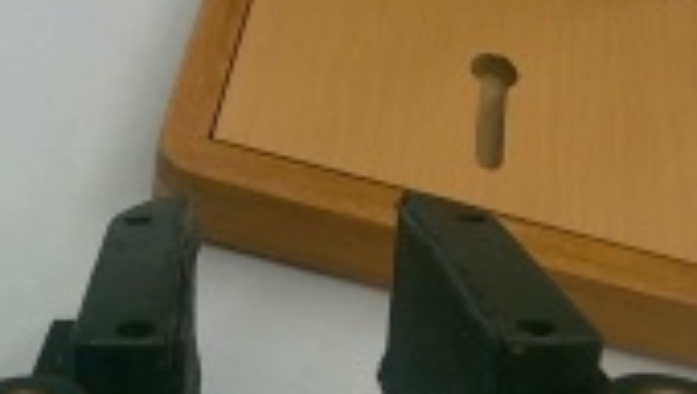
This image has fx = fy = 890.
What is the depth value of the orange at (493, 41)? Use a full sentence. This image doesn't seem to have an orange in it.
